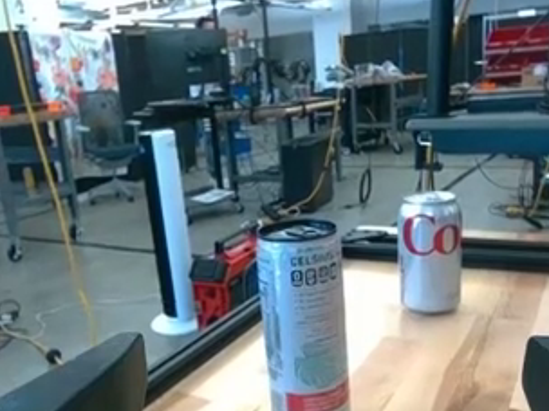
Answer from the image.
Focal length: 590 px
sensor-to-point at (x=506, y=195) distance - 11.9 feet.
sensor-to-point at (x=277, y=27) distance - 16.6 feet.
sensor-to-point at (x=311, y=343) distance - 1.3 feet.
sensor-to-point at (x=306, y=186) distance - 13.4 feet.
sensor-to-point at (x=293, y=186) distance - 13.4 feet.
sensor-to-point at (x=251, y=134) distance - 16.1 feet.
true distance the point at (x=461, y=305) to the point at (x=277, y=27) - 15.5 feet.
